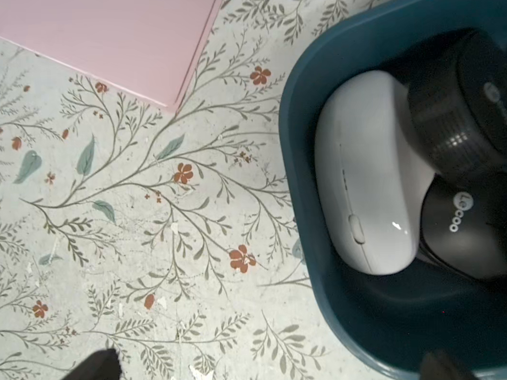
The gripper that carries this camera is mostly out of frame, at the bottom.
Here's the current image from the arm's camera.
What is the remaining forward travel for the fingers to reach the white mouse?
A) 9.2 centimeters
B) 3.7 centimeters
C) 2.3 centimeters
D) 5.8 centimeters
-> A) 9.2 centimeters
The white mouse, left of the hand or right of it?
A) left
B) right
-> B) right
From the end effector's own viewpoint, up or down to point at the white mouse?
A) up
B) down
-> A) up
